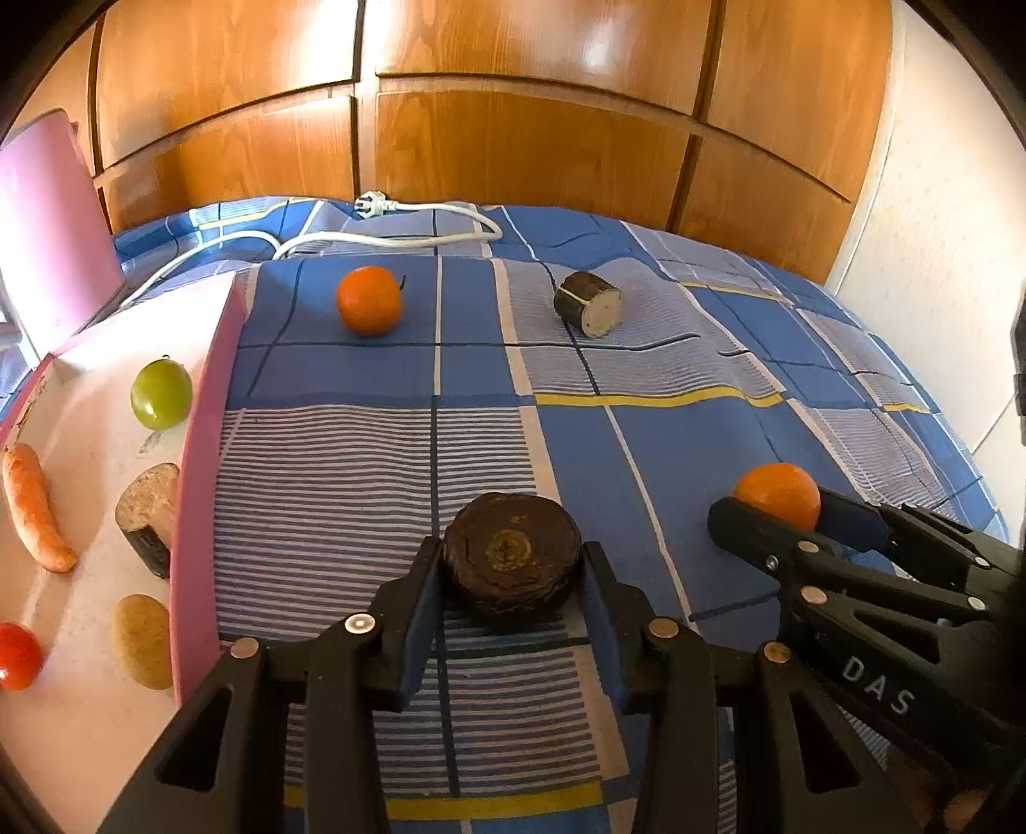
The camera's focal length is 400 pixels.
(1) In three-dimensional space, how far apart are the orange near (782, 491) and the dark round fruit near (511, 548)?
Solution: Around 102 mm
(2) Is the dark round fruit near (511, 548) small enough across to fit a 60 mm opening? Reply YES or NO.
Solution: YES
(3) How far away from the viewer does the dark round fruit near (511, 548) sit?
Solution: Around 106 mm
